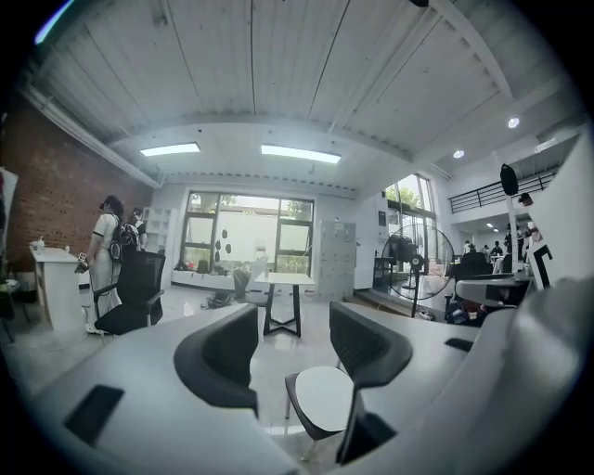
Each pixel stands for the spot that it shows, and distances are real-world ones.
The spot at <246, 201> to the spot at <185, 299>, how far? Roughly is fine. around 299 cm
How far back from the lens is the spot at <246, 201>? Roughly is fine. around 399 cm
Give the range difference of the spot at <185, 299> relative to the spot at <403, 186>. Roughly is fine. around -272 cm
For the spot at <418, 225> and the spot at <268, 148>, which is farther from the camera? the spot at <418, 225>
